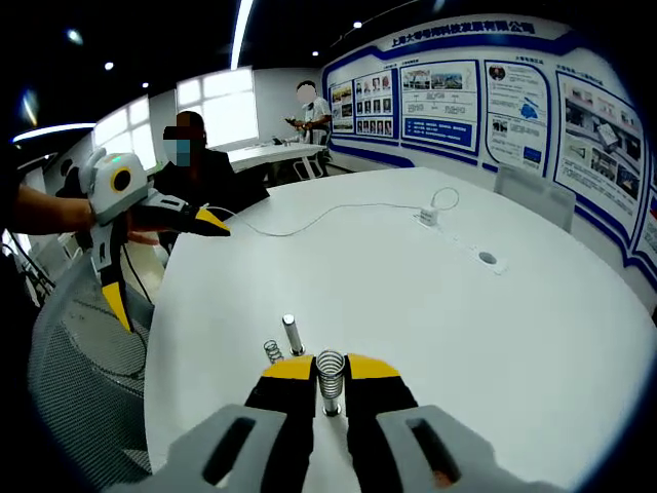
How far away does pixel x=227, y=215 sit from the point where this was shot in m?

Roughly 0.56 m

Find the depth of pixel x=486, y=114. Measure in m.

Roughly 1.33 m

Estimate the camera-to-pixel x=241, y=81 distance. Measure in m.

Roughly 3.10 m

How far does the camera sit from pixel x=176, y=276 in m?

Roughly 0.34 m

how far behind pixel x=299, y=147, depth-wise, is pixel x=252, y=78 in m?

Roughly 0.98 m

